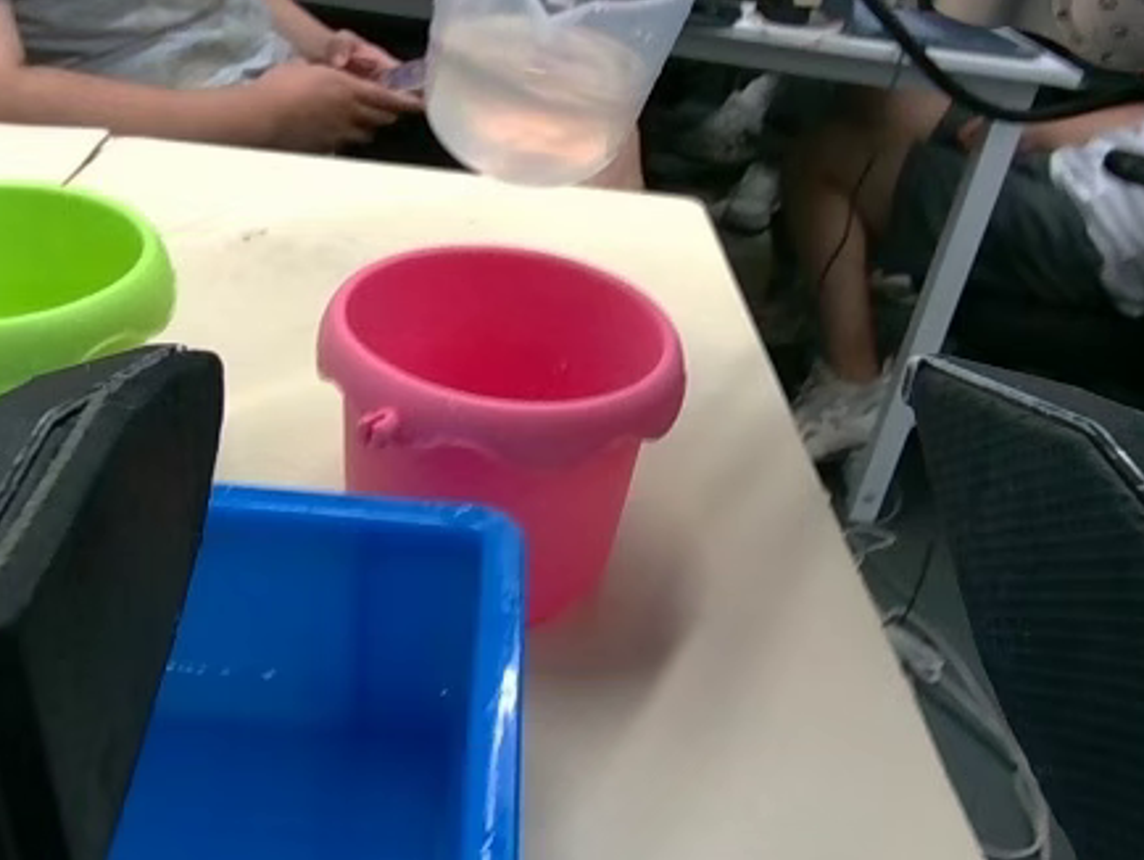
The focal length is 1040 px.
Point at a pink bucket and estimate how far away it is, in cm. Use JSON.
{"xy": [488, 407], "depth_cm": 29.5}
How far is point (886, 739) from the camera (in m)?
0.326
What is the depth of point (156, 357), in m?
0.087
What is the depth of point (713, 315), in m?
0.581
